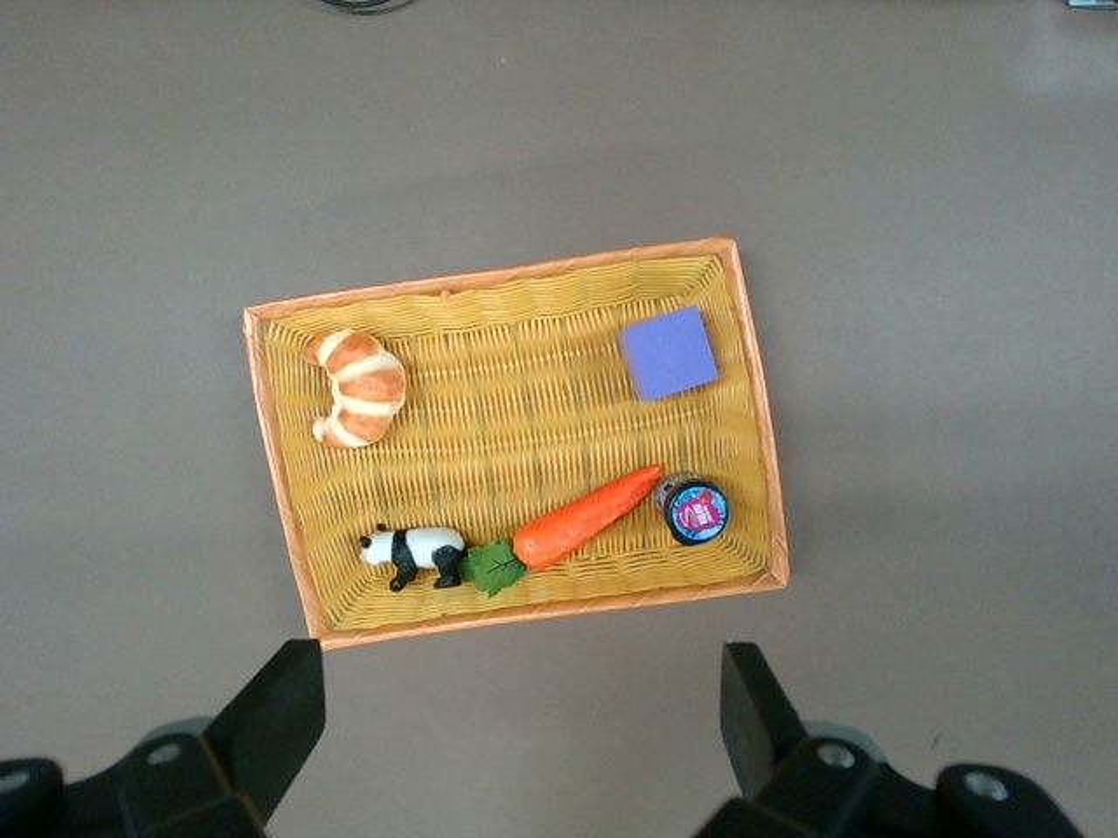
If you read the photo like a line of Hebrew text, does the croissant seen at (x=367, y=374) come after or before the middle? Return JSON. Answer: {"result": "after"}
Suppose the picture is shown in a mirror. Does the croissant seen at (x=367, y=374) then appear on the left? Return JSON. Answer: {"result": "no"}
